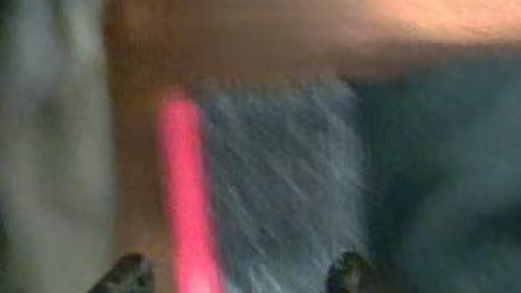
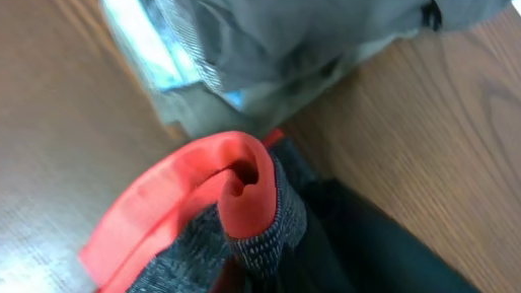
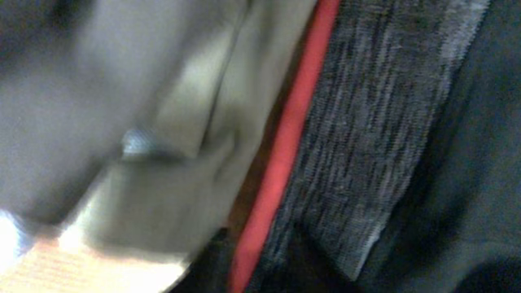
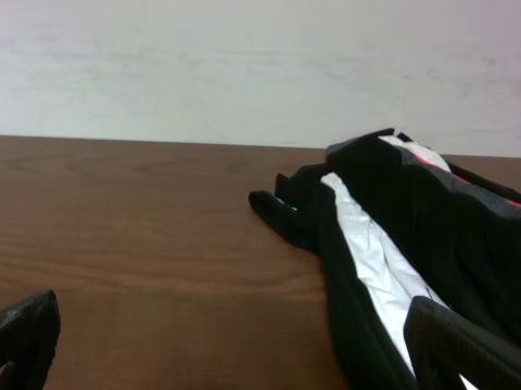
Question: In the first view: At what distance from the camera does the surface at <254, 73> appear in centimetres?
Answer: roughly 15.3 centimetres

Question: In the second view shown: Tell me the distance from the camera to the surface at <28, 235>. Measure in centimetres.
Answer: roughly 19.6 centimetres

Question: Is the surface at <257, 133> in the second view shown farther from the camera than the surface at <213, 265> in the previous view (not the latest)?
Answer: yes

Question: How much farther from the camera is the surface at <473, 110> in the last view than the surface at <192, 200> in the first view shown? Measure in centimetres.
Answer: 46.1 centimetres

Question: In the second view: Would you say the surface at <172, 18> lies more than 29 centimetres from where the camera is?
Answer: no

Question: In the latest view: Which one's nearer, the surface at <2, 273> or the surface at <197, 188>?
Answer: the surface at <2, 273>

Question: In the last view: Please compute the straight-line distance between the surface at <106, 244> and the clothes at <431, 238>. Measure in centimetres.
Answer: roughly 33.7 centimetres

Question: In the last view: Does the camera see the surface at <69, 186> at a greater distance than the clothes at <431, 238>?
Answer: yes

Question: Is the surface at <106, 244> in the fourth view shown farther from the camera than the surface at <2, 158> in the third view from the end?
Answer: yes

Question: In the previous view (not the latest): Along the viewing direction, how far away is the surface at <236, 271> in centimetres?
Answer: roughly 9.3 centimetres

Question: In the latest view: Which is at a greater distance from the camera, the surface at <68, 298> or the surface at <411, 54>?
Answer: the surface at <411, 54>

